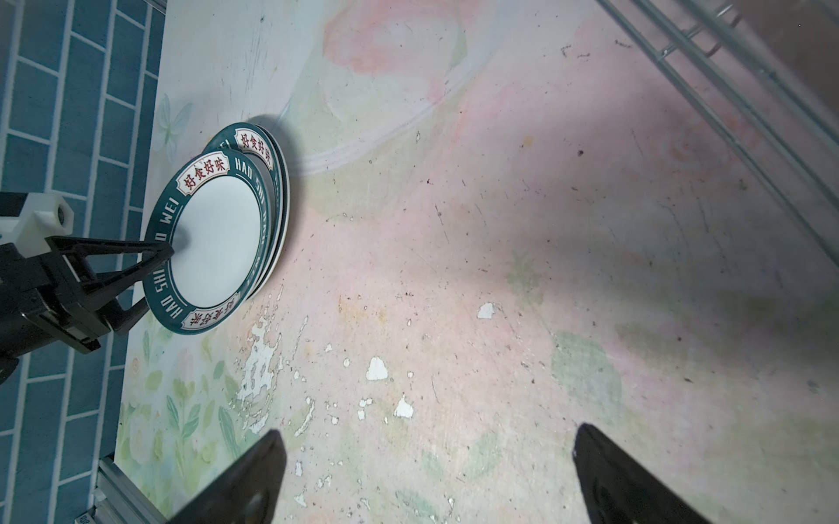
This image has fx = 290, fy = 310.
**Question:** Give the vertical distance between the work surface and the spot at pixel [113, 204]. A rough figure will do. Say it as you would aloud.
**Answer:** Nineteen millimetres

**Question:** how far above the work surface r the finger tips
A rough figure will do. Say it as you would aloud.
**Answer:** One hundred eight millimetres

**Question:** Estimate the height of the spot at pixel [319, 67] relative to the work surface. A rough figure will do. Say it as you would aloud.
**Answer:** Zero millimetres

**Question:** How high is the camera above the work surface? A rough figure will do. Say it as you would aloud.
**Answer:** One hundred ninety-four millimetres

